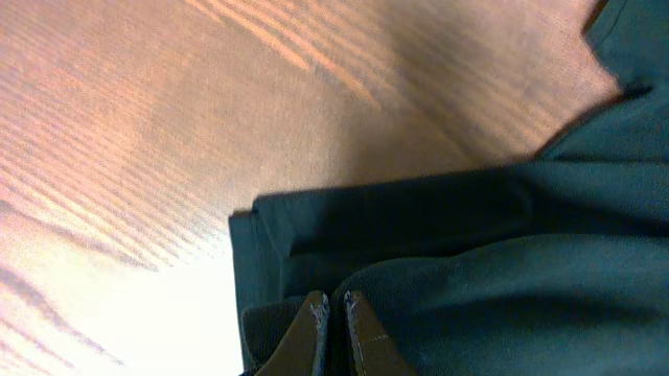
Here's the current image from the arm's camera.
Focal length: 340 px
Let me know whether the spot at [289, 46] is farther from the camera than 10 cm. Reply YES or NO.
YES
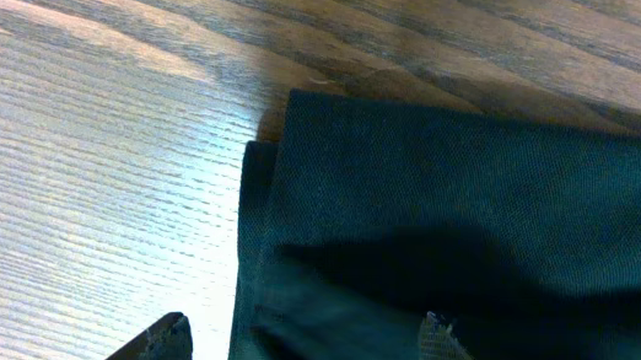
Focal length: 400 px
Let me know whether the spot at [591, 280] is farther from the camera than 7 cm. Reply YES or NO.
YES
